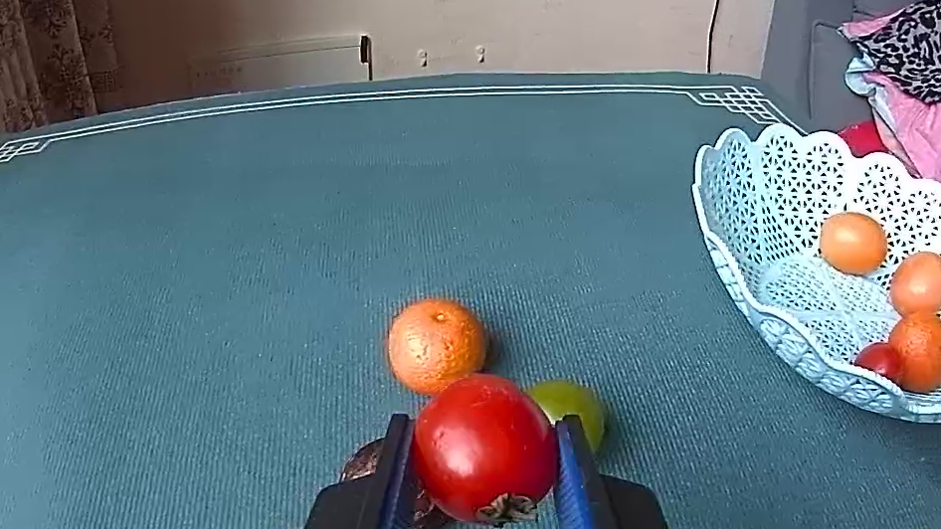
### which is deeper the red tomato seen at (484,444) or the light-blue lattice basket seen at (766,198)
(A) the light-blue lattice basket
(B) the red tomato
(A)

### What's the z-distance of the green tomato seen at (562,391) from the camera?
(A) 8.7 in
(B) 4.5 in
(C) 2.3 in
(A)

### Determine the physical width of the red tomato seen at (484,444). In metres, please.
0.027 m

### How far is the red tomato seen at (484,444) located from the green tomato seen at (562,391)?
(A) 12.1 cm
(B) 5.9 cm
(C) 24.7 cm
(A)

